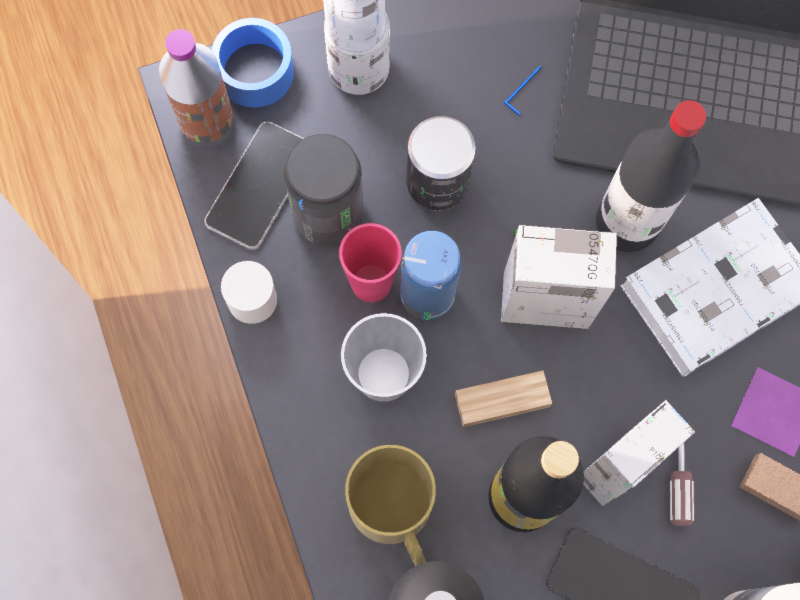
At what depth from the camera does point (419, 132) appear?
52.66 inches

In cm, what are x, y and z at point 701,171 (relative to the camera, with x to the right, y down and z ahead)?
(35.5, -15.1, 143.5)

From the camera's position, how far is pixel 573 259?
1.239m

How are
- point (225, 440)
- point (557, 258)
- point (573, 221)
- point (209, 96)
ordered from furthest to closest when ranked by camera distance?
1. point (225, 440)
2. point (573, 221)
3. point (209, 96)
4. point (557, 258)

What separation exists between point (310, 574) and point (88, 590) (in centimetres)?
27.1

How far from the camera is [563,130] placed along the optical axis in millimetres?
1447

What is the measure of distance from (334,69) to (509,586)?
2.039 ft

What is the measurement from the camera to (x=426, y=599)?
3.309ft

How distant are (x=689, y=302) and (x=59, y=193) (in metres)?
1.331

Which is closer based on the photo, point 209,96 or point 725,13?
point 209,96

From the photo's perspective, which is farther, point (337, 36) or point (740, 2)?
point (740, 2)

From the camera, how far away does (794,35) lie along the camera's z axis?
1478 mm

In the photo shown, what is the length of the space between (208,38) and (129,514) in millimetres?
983

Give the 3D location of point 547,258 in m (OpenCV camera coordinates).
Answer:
(0.150, -0.042, 1.239)

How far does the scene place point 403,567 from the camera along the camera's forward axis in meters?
1.320

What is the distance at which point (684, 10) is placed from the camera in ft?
4.844

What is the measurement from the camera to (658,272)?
4.517 feet
